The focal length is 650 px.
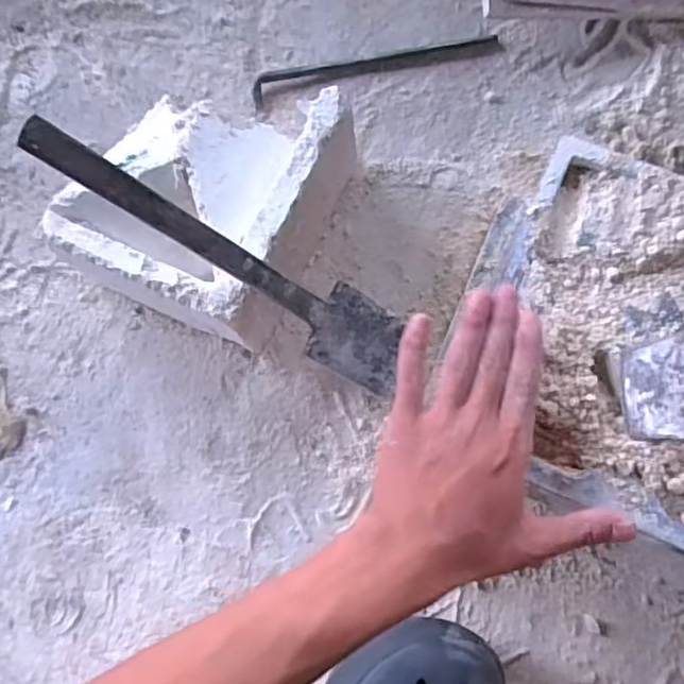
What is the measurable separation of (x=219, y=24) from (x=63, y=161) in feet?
1.087

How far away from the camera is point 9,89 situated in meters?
0.639

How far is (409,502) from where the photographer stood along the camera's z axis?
1.146 feet

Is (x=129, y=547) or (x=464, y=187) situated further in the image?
(x=464, y=187)

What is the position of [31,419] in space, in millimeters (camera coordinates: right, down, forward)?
(-264, 65, 549)

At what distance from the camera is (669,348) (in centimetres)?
33.5

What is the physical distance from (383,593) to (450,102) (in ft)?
1.467

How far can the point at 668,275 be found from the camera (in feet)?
1.372

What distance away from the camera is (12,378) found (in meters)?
0.563

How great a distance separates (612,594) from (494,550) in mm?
208

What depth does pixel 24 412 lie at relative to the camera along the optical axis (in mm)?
551

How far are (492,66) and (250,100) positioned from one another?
8.95 inches

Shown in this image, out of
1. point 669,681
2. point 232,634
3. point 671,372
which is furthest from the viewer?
point 669,681

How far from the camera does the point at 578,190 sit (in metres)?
0.441

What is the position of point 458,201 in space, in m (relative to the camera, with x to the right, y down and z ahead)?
(0.103, -0.125, 0.574)

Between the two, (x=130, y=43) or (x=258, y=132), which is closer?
(x=258, y=132)

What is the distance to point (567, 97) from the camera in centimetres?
58.9

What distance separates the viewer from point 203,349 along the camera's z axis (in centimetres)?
54.8

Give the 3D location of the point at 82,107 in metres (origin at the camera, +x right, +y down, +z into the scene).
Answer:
(-0.250, -0.226, 0.624)

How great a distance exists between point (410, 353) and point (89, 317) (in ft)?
1.044

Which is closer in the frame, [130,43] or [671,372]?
[671,372]

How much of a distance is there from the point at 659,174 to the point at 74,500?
19.69 inches

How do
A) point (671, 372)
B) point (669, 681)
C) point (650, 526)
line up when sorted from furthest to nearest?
point (669, 681), point (650, 526), point (671, 372)
